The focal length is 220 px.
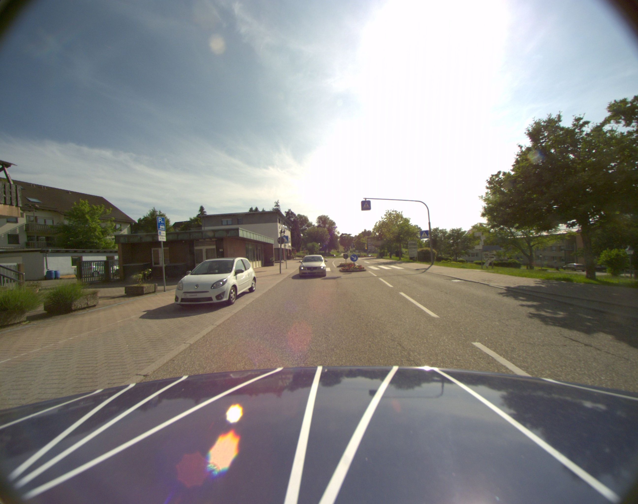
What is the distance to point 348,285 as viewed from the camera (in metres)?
11.0

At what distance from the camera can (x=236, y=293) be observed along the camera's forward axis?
24.0 ft

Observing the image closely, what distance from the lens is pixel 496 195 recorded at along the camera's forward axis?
9.93 m

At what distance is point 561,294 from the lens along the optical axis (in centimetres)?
722

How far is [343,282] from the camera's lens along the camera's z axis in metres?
12.1

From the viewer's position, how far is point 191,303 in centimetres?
623

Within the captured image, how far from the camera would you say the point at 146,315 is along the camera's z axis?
6614 millimetres

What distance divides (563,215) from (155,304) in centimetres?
1523

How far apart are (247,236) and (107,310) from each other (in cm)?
1160

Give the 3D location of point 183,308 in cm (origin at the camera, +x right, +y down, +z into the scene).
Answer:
(-379, 150, 621)

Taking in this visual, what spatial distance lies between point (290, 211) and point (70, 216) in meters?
53.7

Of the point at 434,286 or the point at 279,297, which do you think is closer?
the point at 279,297

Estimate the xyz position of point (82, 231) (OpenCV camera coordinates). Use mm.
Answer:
(-30519, -2893, 28783)

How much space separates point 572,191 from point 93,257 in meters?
37.5

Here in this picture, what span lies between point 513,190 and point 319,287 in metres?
9.00

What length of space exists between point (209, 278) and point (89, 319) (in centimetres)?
335

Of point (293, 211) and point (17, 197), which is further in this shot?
point (293, 211)

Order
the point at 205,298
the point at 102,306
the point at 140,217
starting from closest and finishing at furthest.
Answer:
1. the point at 205,298
2. the point at 102,306
3. the point at 140,217

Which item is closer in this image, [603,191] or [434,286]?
[603,191]

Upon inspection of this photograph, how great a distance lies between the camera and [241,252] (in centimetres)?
2035

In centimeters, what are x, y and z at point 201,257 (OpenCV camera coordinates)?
(-1055, 22, 1987)

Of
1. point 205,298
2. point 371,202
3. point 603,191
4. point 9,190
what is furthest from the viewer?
point 371,202

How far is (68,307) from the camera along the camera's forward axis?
6.49 m
